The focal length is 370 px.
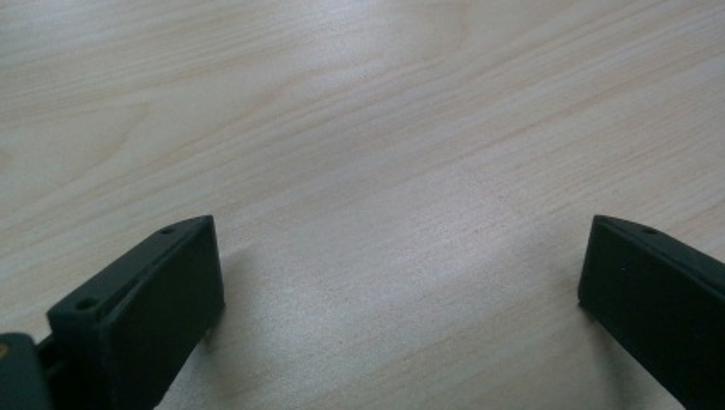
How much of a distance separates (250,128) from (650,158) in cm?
16.0

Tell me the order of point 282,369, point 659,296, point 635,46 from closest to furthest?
point 659,296, point 282,369, point 635,46

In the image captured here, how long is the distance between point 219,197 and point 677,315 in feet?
0.45

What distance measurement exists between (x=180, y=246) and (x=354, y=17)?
0.467 ft

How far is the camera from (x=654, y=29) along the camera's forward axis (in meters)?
0.17

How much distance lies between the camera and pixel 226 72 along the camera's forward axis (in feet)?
0.54

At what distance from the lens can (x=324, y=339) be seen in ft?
0.39

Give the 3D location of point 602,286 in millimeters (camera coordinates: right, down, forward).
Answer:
(58, 20, 89)

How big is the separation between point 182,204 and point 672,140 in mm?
195

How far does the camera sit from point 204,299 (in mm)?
87

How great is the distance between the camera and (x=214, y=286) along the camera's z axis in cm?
9.1

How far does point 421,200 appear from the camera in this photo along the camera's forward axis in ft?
0.45

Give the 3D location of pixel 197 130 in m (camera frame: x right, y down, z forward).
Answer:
(-0.067, -0.031, 0.151)

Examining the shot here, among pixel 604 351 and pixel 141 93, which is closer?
pixel 604 351

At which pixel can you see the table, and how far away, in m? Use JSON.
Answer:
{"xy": [359, 128], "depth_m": 0.150}

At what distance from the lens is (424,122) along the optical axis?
15.1 cm

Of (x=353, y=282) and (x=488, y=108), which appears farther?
(x=488, y=108)

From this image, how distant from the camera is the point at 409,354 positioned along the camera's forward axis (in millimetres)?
118
